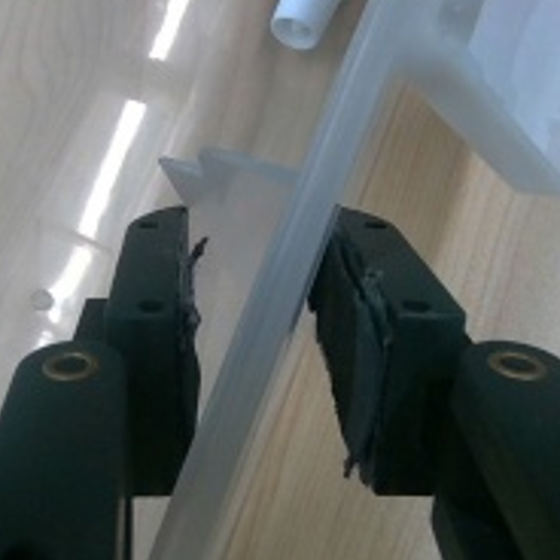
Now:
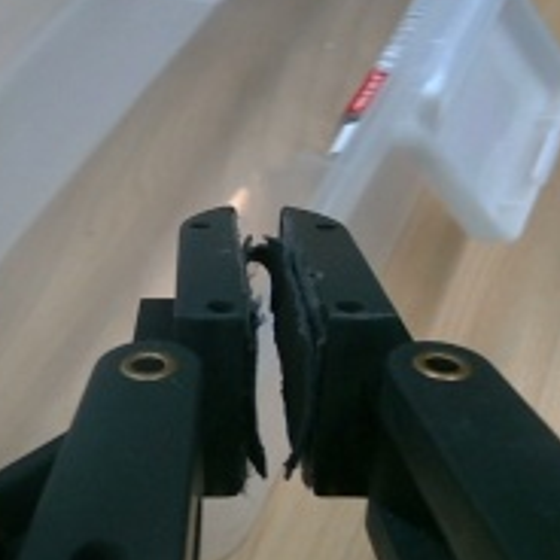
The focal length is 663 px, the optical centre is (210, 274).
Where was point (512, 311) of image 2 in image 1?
[559, 243]
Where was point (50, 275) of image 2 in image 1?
out of view
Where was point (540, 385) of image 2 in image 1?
out of view
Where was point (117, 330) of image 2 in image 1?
[16, 307]
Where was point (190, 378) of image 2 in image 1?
on the gripper
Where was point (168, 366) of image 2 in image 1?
on the gripper
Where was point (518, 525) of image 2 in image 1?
on the gripper
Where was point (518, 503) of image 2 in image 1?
on the gripper
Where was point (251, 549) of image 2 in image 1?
out of view
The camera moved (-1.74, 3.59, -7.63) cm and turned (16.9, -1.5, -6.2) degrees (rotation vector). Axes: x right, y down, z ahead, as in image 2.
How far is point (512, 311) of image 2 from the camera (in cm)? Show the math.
Same point in image 1: (559, 243)
Lens distortion: small
Corrected for the turn = (559, 243) rotated by (-16.9, 1.5, 6.2) degrees = (586, 485)
Shift in y = 485 - 311 = 174 px
Pixels from centre = 485 - 274 = 211 px
Depth = (focal length * move down - pixels from centre * move ahead) / shift = (663 * 3.59 - 211 * (-7.63)) / 174 = (2380.17 - (-1609.93)) / 174 = 3990.1 / 174 = 22.9 cm
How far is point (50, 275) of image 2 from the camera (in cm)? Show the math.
Same point in image 1: out of view, so can't triangulate
Depth ≈ 27.2 cm
